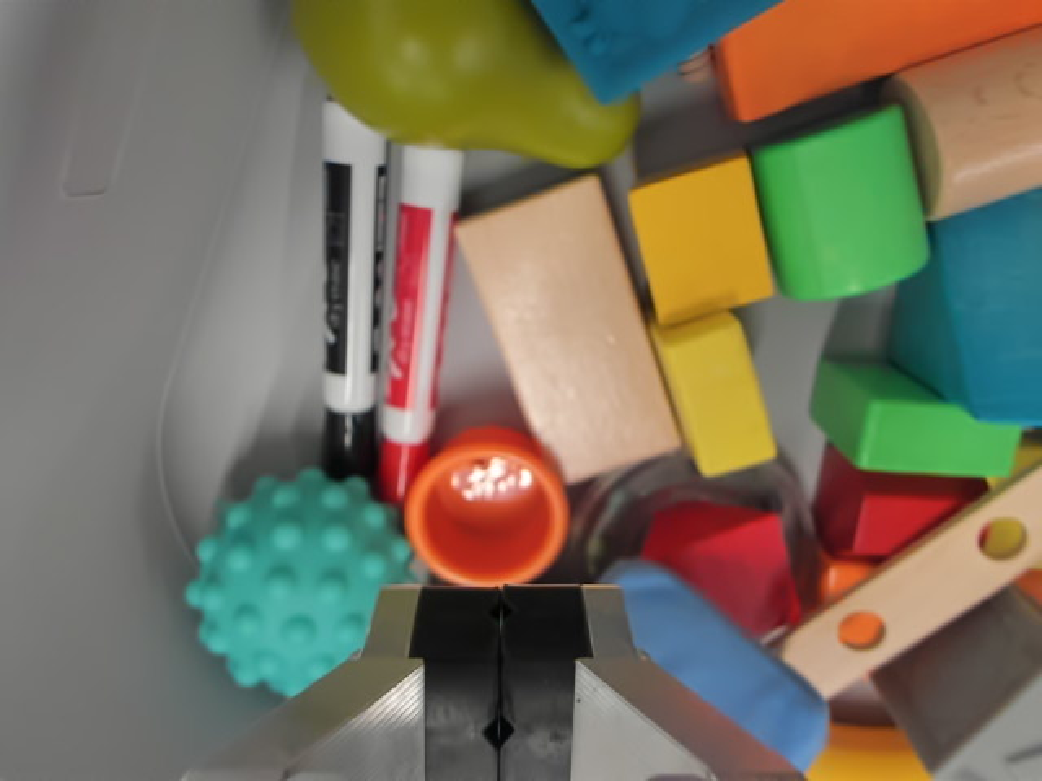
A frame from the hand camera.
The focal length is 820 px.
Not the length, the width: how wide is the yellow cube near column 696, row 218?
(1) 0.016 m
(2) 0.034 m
2
